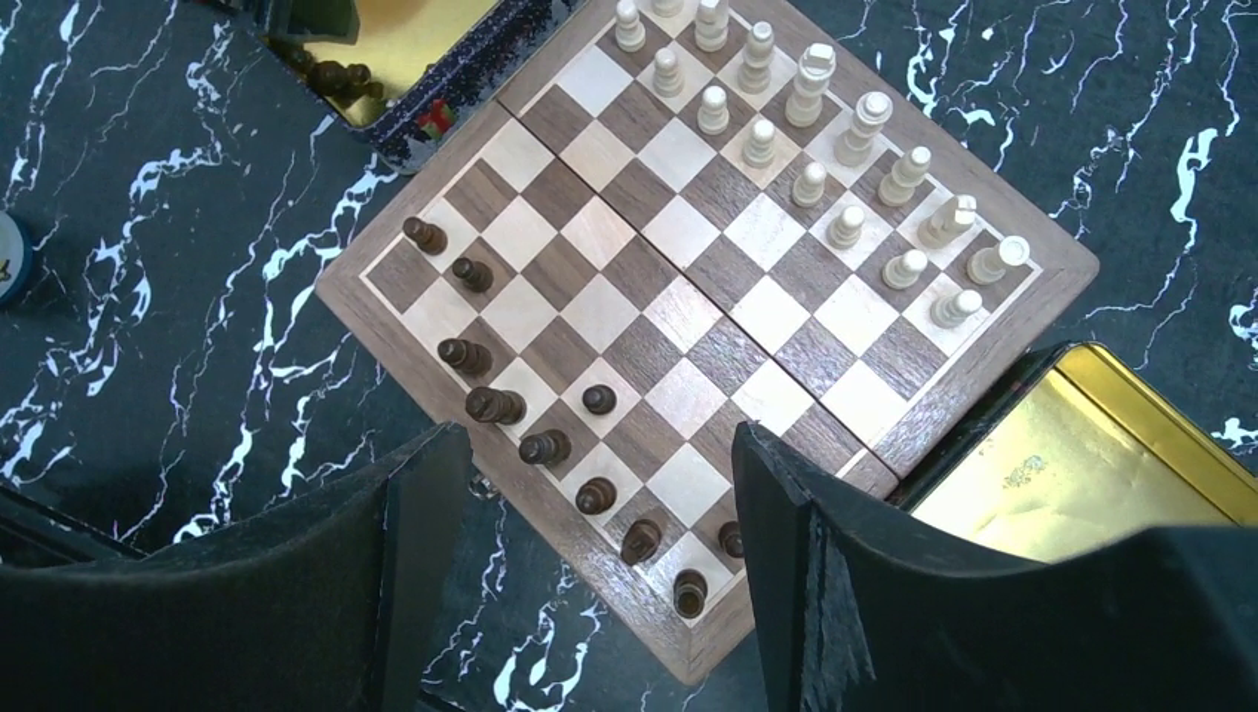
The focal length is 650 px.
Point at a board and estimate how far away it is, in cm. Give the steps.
Position in the image: (674, 292)
Edges: (506, 88), (897, 479)
Span in the image = sqrt((897 - 506)^2 + (479 - 88)^2) = 553 px
True span: about 28.4 cm
Distance from the camera = focal length * true span / span in the image = 650 * 28.4 / 553 = 33.4 cm
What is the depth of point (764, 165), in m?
0.326
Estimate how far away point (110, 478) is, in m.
0.377
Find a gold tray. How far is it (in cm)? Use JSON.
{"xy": [1094, 466], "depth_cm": 31.5}
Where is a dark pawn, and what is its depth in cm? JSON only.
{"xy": [465, 355], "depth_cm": 30.1}
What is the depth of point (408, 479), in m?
0.109
